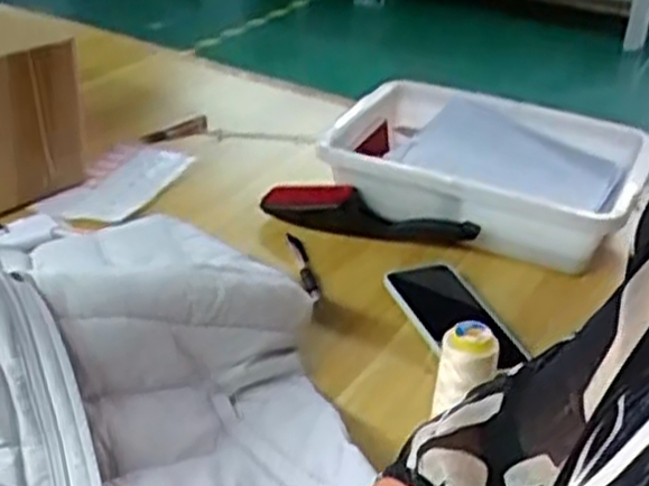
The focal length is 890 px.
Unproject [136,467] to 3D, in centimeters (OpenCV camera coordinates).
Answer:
(-12.9, 15.4, 60.8)

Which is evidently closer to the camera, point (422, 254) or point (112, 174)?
point (422, 254)

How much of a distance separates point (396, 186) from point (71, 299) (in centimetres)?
47.0

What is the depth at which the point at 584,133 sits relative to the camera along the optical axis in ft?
3.528

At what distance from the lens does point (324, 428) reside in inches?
26.41

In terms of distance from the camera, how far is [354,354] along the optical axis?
81.9 centimetres

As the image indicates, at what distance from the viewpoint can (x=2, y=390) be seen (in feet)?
1.784

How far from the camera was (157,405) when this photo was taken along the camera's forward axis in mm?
650

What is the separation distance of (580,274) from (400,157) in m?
0.246

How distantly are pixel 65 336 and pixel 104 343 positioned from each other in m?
0.035

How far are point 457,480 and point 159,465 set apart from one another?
0.296 metres

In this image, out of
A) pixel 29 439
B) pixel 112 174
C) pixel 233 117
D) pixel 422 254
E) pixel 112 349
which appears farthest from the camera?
pixel 233 117

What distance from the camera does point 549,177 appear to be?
3.407 ft

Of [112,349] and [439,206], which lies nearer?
[112,349]

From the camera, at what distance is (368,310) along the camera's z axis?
0.870 metres

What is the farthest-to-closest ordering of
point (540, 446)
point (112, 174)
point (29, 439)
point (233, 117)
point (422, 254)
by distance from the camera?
point (233, 117) → point (112, 174) → point (422, 254) → point (29, 439) → point (540, 446)

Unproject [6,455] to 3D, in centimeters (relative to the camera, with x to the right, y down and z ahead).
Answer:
(-19.8, 13.2, 54.9)

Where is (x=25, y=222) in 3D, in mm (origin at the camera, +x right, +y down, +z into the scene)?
(-320, -22, 946)

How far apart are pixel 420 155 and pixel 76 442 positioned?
60.6cm

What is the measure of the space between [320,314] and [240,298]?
16.0 centimetres

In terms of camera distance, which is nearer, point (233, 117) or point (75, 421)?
point (75, 421)

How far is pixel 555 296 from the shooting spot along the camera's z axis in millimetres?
915

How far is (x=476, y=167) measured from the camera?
3.379 ft
